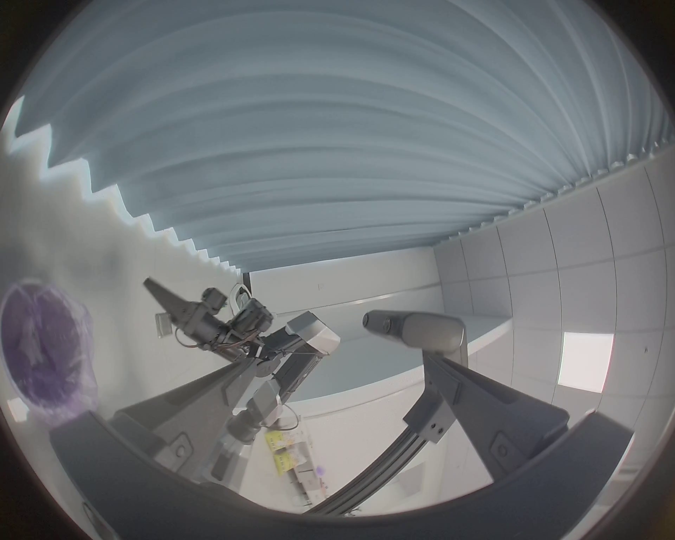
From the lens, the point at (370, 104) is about 0.37 m away.
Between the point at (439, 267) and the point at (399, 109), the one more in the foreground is the point at (399, 109).
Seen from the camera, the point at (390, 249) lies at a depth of 2.23 m.
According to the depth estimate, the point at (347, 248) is 1.75 m from the camera.
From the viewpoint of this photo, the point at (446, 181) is 0.73 m away.
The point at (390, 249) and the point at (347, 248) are 0.74 m apart.
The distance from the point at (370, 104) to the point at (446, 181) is 0.56 m.
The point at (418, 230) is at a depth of 1.52 m.
